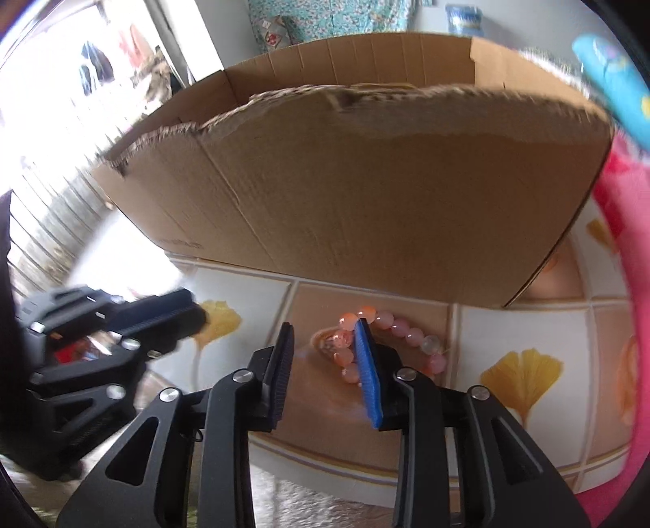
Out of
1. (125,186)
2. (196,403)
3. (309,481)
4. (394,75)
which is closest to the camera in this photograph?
(196,403)

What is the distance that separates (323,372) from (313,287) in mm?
55

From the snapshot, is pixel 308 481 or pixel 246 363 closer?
pixel 308 481

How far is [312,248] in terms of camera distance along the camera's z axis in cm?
13.1

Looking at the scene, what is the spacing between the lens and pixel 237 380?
7.5 centimetres

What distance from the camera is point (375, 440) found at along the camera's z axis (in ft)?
0.335

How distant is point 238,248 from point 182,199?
0.166 ft

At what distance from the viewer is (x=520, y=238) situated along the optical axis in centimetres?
7.5

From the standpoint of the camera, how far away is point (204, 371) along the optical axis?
14.4cm

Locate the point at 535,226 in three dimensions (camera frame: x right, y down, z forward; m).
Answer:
(0.079, -0.016, 0.067)

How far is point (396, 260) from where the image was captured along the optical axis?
0.117 metres

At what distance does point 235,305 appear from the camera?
16.8cm

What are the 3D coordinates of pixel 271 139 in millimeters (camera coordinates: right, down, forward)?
(-18, -44, 77)

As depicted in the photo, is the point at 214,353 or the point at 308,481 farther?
the point at 214,353

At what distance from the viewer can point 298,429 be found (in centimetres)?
11.3

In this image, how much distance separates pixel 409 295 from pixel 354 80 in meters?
0.239

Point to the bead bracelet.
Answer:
[389, 337]

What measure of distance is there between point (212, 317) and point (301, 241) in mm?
93
